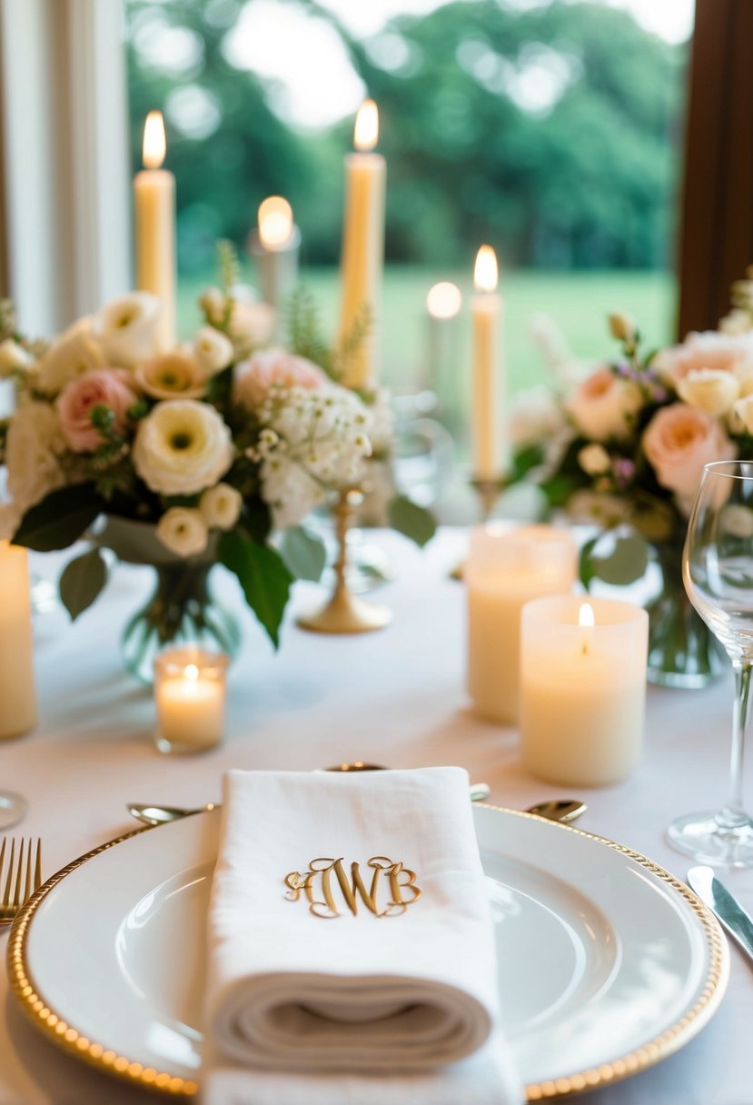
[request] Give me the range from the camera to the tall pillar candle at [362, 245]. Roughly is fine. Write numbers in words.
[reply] forty-eight inches
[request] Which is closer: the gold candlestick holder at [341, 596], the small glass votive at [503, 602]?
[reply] the small glass votive
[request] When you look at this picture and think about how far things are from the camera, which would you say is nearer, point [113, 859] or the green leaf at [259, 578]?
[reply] point [113, 859]
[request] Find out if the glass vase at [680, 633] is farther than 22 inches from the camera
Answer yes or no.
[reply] yes
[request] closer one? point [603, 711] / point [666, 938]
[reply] point [666, 938]
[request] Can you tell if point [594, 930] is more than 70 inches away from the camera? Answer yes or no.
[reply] no
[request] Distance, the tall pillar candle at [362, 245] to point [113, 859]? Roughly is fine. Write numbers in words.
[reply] twenty-two inches
